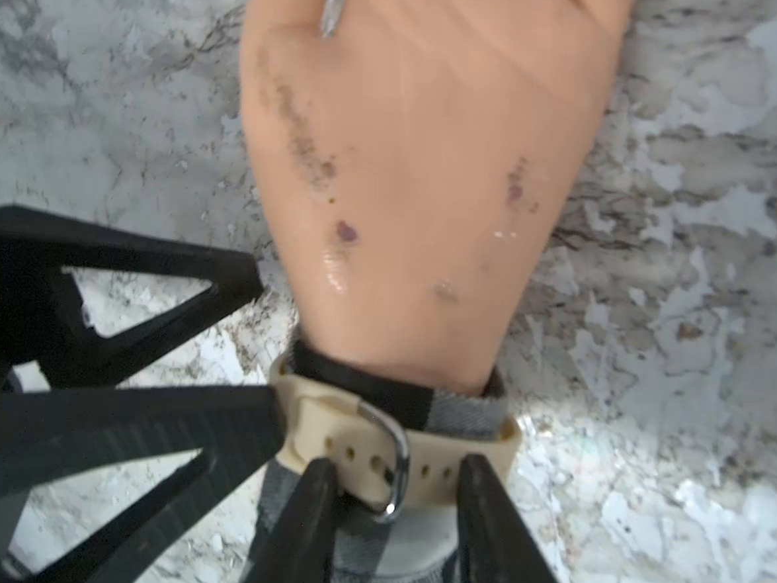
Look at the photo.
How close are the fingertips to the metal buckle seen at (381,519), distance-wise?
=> Around 0.2 in, I'd say.
